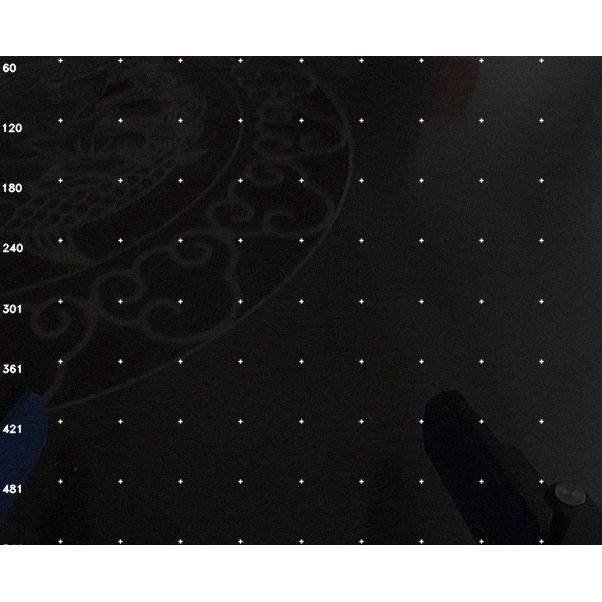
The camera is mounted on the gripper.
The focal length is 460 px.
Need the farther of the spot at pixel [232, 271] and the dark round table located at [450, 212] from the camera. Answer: the dark round table located at [450, 212]
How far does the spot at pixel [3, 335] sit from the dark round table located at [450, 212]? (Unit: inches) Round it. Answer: 8 in
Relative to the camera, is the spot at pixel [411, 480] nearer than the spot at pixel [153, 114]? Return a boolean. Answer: true
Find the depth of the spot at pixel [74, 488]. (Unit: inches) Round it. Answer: 5 in
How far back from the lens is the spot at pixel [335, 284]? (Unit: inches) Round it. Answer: 7 in
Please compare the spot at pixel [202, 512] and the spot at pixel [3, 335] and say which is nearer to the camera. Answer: the spot at pixel [202, 512]
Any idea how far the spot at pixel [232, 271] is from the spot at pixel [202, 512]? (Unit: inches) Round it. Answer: 3 in
